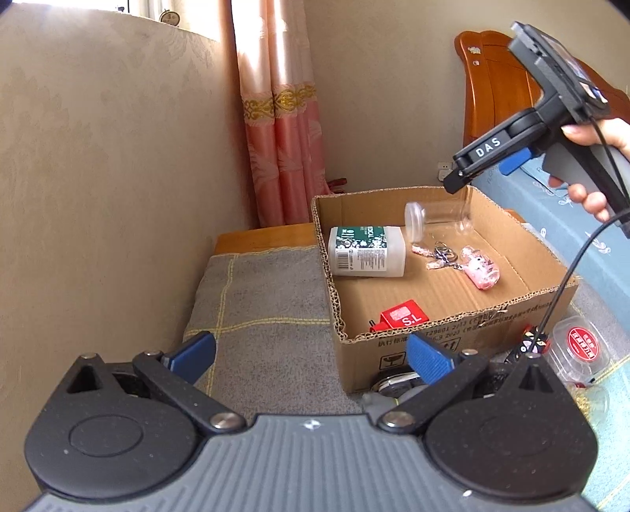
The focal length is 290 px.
camera-nearest of the surface at [206, 104] and the surface at [421, 128]	The surface at [206, 104].
closer one (the surface at [320, 156], the surface at [260, 60])	The surface at [260, 60].
more distant: the surface at [230, 73] or the surface at [440, 281]	The surface at [230, 73].
the surface at [544, 219] camera depth	0.700 m.
the surface at [230, 73] distance from the surface at [440, 281]	0.634 m.
the surface at [206, 104]–the surface at [544, 219] distance	0.964 m.
